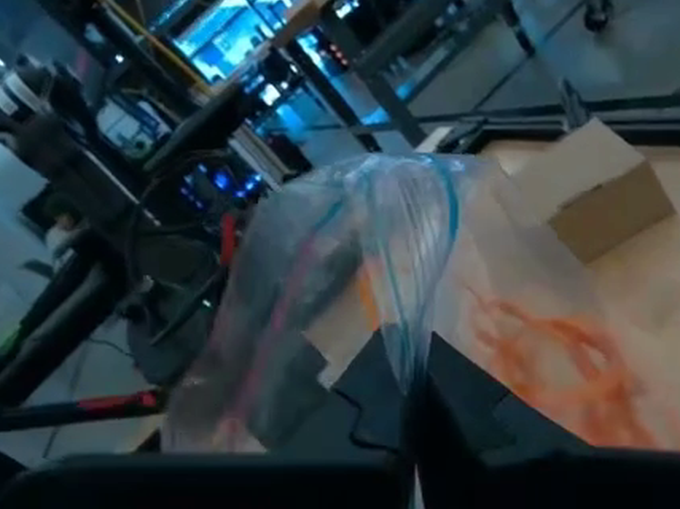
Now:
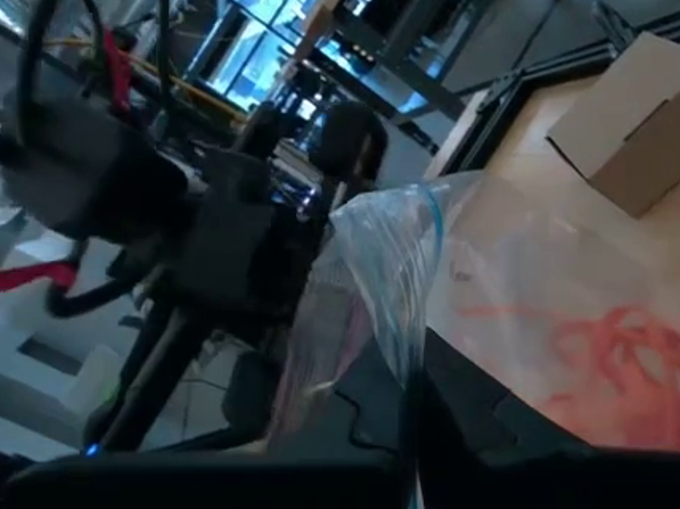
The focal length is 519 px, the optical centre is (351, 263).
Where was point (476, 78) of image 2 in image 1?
[441, 110]
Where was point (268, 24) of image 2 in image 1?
[250, 0]
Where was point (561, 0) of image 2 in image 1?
[532, 57]
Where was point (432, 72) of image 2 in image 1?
[401, 93]
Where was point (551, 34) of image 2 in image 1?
[516, 86]
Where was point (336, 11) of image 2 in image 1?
[323, 10]
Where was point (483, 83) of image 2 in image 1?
[446, 115]
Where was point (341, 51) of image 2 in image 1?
[317, 47]
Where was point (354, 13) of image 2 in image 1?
[337, 14]
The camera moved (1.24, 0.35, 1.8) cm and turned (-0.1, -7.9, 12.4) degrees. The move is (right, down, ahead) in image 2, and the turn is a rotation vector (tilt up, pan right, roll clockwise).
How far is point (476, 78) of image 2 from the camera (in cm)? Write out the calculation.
Same point in image 1: (441, 110)
Lens distortion: small
Without the rotation = (441, 110) rotated by (0.1, 7.9, -12.4) degrees = (480, 80)
Disparity in x = 480 - 476 = 4 px, too small to triangulate
Depth ≈ 295.9 cm
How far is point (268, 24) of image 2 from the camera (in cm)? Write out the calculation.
Same point in image 1: (250, 0)
Lens distortion: small
Without the rotation = (250, 0) rotated by (0.1, 7.9, -12.4) degrees = (270, 25)
Disparity in x = 270 - 268 = 2 px, too small to triangulate
Depth ≈ 466.1 cm
